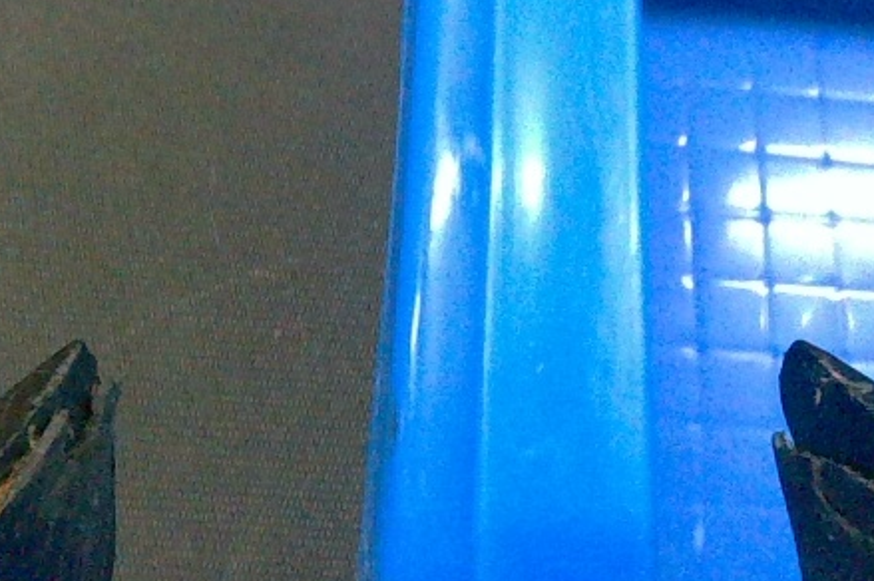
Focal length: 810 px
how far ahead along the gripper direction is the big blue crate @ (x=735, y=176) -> Around 14.5 cm forward.
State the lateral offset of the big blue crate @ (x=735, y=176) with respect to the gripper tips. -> I'd say 10.6 cm right.
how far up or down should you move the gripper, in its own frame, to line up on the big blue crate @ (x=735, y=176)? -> The gripper should go 5.4 cm down.
